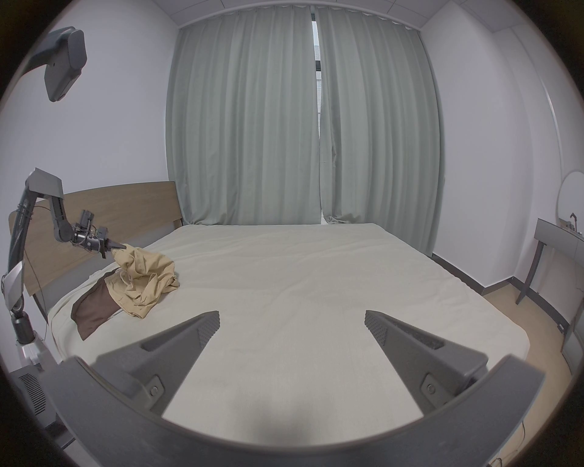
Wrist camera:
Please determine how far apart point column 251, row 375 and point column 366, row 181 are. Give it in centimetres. 152 cm
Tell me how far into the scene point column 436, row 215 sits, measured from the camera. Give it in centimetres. 133 cm
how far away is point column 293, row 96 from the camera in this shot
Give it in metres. 1.11 m
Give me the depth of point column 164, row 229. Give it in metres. 1.24 m
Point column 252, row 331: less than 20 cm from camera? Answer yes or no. No
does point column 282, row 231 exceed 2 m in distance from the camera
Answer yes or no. No
